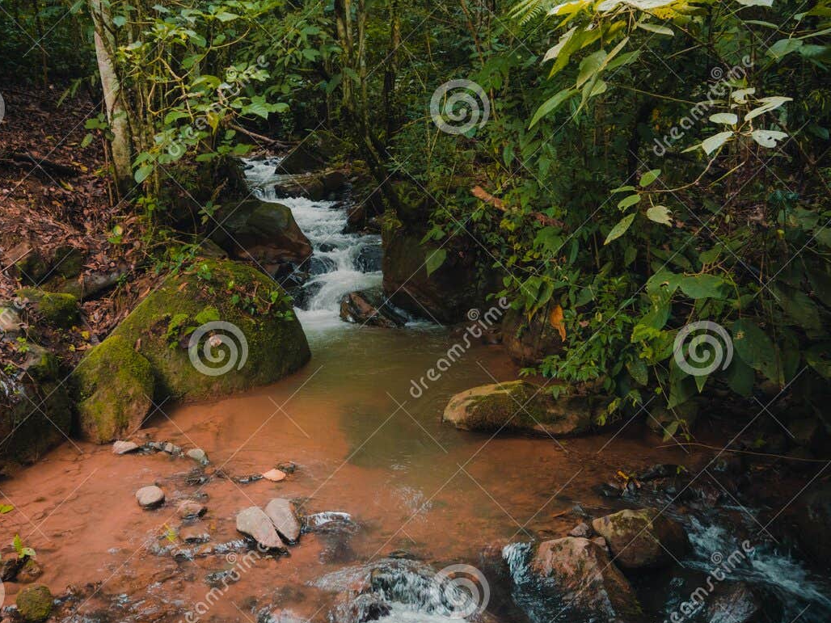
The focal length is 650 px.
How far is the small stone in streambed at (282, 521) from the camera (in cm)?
370.3
